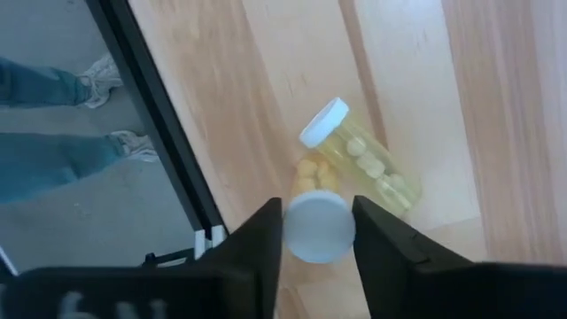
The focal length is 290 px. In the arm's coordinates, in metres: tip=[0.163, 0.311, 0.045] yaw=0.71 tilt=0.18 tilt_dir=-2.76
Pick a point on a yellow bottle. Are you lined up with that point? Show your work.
Yellow bottle: pixel (359, 146)
Spot straight below the gripper: (313, 210)
Error right in the picture ≈ 0.020 m
Error up in the picture ≈ 0.012 m
Picture right, in the arm's axes = (cos(yaw), sin(yaw)) = (cos(0.71), sin(0.71)) = (0.758, 0.652)
Picture up, in the arm's axes = (-sin(yaw), cos(yaw)) = (-0.652, 0.758)
Move = error right × picture right + error up × picture up = 0.020 × (0.758, 0.652) + 0.012 × (-0.652, 0.758) = (0.007, 0.022) m
Target = tip + move = (0.163, 0.311) + (0.007, 0.022) = (0.170, 0.333) m
Distance to move = √(0.007² + 0.022²) = 0.023 m
Lined up (within 0.02 m)? 0.023 ≥ 0.02, so no
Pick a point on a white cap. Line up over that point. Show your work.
White cap: pixel (325, 122)
Spot straight below the gripper: (313, 210)
Error right in the picture ≈ 0.002 m
Error up in the picture ≈ 0.029 m
Picture right, in the arm's axes = (cos(yaw), sin(yaw)) = (cos(0.71), sin(0.71)) = (0.758, 0.652)
Picture up, in the arm's axes = (-sin(yaw), cos(yaw)) = (-0.652, 0.758)
Move = error right × picture right + error up × picture up = 0.002 × (0.758, 0.652) + 0.029 × (-0.652, 0.758) = (-0.017, 0.023) m
Target = tip + move = (0.163, 0.311) + (-0.017, 0.023) = (0.146, 0.334) m
Distance to move = √((-0.017)² + 0.023²) = 0.029 m
Lined up to begin with (within 0.02 m)? 0.029 ≥ 0.02, so no
